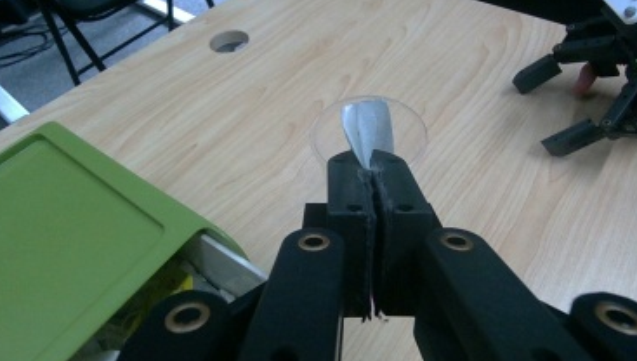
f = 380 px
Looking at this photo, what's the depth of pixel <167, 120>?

39.0 centimeters

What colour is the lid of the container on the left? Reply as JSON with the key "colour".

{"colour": "green"}

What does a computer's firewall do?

Filters network traffic

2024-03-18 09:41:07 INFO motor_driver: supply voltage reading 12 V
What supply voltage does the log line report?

The log line reports a supply voltage of 12 V.

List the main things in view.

Robot grippers, table, lidded container, clear disc, chair legs

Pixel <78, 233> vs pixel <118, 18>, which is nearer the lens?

Pixel <78, 233>

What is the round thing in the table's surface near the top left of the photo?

It is a round hole in the tabletop.

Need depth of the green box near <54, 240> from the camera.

16.1 centimeters

